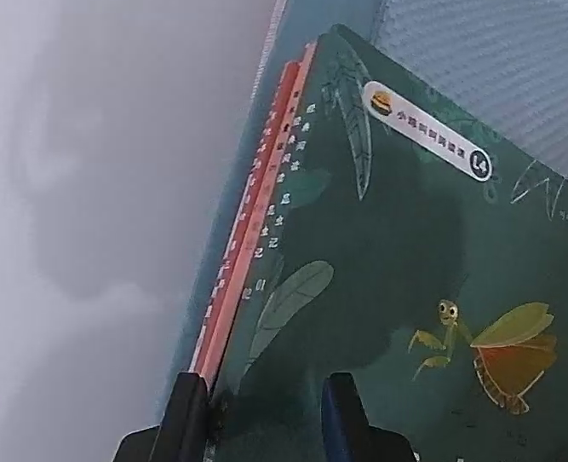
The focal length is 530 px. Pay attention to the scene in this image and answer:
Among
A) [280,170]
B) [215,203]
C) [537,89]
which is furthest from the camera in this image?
[537,89]

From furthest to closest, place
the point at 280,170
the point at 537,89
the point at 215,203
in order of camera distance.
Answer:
the point at 537,89 → the point at 215,203 → the point at 280,170

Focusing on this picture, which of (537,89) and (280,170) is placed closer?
(280,170)

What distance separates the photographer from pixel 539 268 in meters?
0.170

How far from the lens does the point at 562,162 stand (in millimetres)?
247

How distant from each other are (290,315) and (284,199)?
0.096ft

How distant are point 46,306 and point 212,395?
0.206 feet

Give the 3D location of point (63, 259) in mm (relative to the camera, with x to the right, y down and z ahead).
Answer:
(-67, 8, 149)

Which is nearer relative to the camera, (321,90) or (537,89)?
(321,90)

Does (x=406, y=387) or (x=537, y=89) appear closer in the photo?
(x=406, y=387)

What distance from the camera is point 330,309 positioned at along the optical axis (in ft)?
0.437

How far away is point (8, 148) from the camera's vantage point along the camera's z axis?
0.482ft

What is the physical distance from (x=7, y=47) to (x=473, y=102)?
0.631 ft

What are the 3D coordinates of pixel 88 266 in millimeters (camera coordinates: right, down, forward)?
(-59, 10, 151)

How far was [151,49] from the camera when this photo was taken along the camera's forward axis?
172 millimetres

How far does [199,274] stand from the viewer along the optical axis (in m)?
0.163

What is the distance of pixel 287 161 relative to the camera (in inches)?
5.41

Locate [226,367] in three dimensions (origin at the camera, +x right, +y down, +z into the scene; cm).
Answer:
(-1.3, 3.2, 12.1)

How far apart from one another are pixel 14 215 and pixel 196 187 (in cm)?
5.9

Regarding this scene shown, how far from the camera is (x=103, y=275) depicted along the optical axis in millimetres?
153

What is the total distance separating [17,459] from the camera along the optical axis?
5.19 inches

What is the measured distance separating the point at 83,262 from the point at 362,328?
8.5cm
